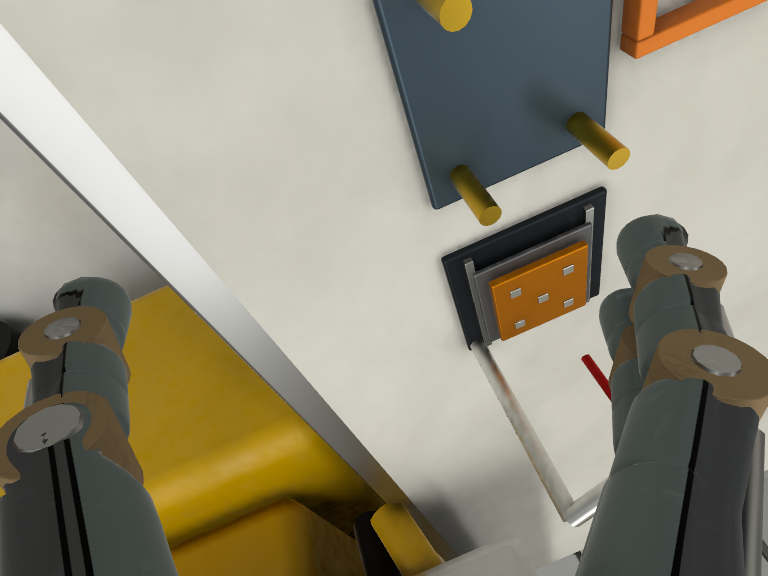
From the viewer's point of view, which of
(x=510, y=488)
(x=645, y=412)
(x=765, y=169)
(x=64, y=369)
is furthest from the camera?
(x=510, y=488)

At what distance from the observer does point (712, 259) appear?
9.3 cm

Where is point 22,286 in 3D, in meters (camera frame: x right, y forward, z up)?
(-0.936, 1.296, 0.004)

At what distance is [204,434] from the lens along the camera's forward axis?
2.897 feet

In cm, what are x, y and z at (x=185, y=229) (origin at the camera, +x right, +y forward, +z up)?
(-13.1, 33.0, 3.9)

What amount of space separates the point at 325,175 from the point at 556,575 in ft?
17.99

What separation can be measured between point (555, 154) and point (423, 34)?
0.15 metres

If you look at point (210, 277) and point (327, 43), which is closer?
point (327, 43)

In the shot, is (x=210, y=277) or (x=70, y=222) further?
(x=70, y=222)

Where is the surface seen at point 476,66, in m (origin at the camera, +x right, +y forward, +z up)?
(0.056, 0.302, 0.134)

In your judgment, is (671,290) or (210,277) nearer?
(671,290)

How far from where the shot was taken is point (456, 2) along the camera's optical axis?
0.22 metres

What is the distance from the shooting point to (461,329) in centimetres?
50.9

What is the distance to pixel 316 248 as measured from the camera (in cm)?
37.6

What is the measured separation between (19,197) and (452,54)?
1.21 m

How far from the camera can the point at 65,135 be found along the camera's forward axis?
0.27m

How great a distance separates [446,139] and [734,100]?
0.25 meters

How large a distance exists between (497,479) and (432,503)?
0.393 feet

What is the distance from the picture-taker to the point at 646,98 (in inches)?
14.54

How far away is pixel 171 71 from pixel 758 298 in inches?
29.29

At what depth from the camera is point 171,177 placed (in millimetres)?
302

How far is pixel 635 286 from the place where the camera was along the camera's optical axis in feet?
0.33

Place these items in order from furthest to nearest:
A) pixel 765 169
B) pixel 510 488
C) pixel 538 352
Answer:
pixel 510 488 → pixel 538 352 → pixel 765 169
